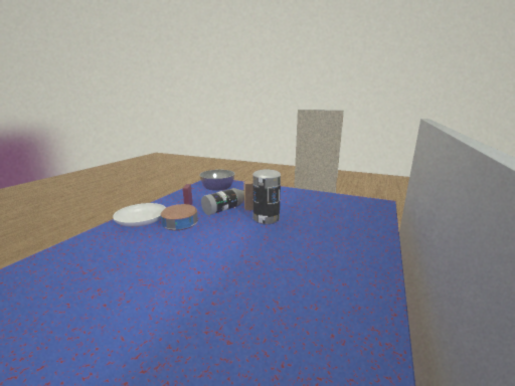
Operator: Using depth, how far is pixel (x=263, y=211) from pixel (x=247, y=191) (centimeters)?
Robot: 10cm
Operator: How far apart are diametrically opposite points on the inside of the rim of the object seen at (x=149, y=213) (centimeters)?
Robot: 12cm
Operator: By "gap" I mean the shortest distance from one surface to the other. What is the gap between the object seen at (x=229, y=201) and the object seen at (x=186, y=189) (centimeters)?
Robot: 5cm
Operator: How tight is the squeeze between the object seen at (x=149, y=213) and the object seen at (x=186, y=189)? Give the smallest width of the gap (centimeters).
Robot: 5cm
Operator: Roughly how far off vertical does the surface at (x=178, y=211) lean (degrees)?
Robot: 89 deg
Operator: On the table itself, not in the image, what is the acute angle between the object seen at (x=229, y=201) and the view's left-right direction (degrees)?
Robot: 41 deg
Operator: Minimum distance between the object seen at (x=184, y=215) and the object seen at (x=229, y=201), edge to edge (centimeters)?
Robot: 3cm
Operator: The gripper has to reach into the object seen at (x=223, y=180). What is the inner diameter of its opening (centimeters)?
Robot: 12cm
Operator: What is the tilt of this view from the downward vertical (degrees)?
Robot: 71 deg
